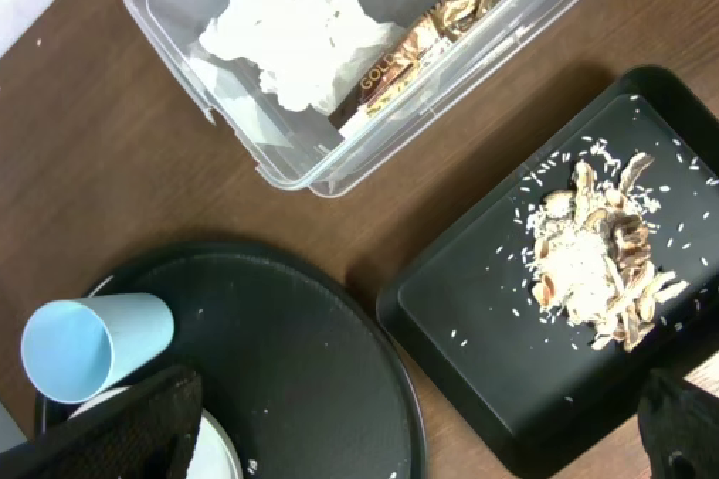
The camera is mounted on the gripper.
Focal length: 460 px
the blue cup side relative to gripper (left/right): Left
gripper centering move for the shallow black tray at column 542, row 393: 10 cm to the right, 21 cm down
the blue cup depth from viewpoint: 37 cm
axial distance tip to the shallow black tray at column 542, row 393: 21 cm
